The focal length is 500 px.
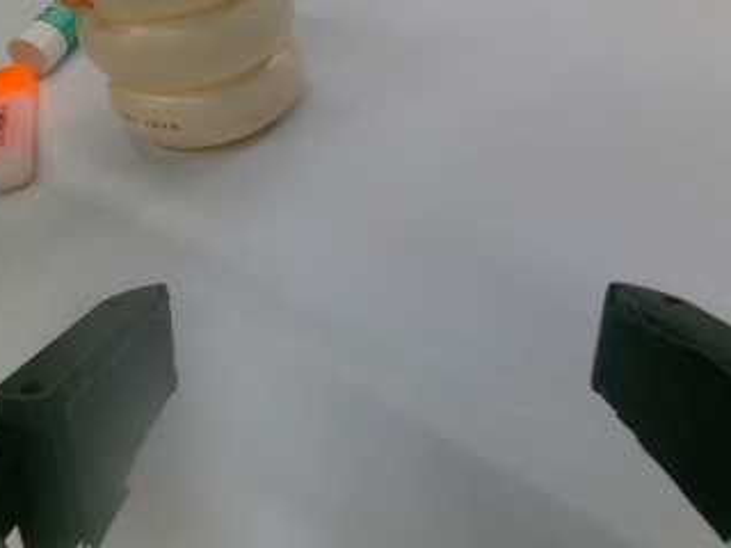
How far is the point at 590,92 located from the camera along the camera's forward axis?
0.251 metres

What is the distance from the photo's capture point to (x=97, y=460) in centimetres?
6.6

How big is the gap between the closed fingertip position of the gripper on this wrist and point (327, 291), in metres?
0.071

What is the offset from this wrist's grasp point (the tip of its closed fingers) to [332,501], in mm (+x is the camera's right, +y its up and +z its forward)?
(-12, -54, 23)

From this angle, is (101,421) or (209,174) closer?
(101,421)

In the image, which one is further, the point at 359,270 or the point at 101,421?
the point at 359,270

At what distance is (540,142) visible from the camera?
22.9cm

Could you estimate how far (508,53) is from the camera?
0.921ft

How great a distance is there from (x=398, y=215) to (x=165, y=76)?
0.382 feet

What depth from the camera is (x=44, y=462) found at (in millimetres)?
58

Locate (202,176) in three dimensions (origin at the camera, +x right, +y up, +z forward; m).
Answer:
(-0.078, 0.046, 0.231)

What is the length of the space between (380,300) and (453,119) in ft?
0.375

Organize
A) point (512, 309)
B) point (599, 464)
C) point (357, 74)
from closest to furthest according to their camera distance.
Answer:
point (599, 464), point (512, 309), point (357, 74)

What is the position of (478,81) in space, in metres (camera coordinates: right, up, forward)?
(0.059, 0.102, 0.265)

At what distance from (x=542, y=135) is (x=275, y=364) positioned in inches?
6.31

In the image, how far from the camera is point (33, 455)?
0.058 m

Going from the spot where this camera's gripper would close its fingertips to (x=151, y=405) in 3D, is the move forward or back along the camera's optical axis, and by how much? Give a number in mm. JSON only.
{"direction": "back", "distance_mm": 28}

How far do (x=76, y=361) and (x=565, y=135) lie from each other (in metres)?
0.223

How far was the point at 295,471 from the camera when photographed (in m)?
0.142

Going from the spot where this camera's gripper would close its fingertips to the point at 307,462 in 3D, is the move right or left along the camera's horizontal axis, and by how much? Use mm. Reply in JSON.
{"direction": "left", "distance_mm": 20}

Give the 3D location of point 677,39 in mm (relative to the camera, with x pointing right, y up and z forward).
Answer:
(169, 127, 277)

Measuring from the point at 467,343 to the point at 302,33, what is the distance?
0.248 meters

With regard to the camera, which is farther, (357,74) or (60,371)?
(357,74)

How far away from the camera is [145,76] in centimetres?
20.9

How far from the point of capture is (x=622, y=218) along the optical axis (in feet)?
0.640

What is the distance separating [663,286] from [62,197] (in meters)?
0.256

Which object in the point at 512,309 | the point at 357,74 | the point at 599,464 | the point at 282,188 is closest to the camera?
the point at 599,464
